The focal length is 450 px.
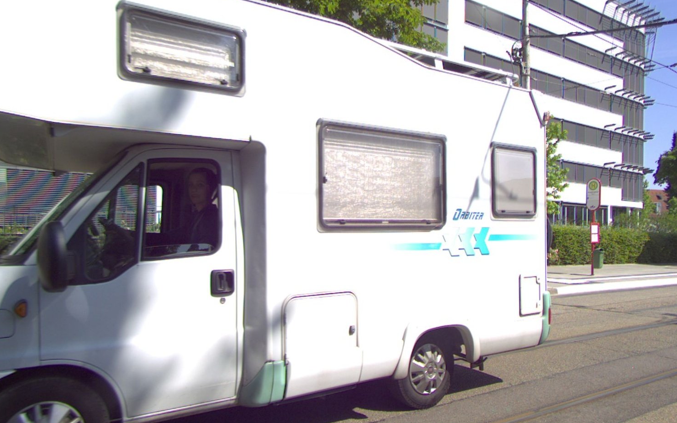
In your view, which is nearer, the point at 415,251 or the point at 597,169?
the point at 415,251

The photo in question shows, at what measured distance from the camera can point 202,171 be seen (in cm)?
297

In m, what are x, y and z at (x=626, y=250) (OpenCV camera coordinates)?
(16.08, 2.10, 25.79)

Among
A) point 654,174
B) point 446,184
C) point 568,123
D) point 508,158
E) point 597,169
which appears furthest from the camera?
point 597,169

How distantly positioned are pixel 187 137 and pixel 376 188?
4.75ft

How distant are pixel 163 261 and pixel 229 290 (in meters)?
0.53

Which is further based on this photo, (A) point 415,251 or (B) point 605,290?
(B) point 605,290

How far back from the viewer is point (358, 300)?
3.31 m

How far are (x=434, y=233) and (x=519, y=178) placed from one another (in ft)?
4.05

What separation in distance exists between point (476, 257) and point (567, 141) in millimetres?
1799

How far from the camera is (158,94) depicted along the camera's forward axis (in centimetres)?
260

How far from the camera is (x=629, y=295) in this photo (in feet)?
40.4

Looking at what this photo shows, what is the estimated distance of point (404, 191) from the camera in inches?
146

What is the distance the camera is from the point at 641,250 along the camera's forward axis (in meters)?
26.5

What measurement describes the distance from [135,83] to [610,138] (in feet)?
149

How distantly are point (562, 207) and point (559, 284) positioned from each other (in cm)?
77

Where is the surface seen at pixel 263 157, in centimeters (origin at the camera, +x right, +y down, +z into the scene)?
(-54, -37, 321)

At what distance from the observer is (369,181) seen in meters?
3.42

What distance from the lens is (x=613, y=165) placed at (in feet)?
133

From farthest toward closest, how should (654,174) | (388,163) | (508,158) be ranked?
1. (654,174)
2. (508,158)
3. (388,163)

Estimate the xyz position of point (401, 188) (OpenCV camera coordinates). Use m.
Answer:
(0.52, -0.18, 3.72)

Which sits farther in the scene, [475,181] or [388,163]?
[475,181]

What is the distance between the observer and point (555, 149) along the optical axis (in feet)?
15.6
